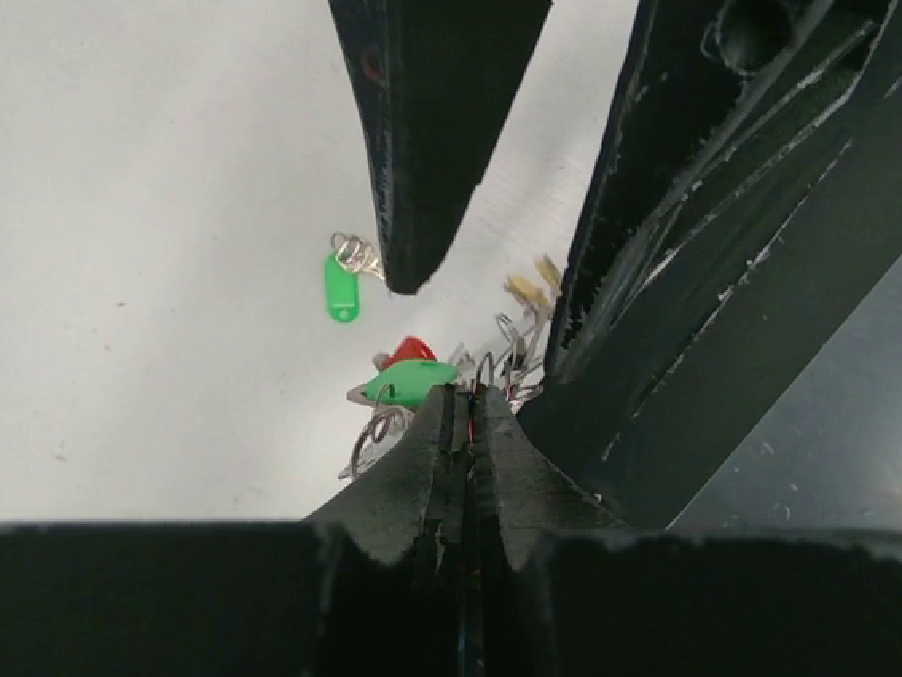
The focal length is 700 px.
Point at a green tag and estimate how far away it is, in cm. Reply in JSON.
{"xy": [343, 281], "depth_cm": 46.0}
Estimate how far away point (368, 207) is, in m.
0.455
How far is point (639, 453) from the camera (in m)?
0.453
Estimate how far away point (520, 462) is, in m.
0.096
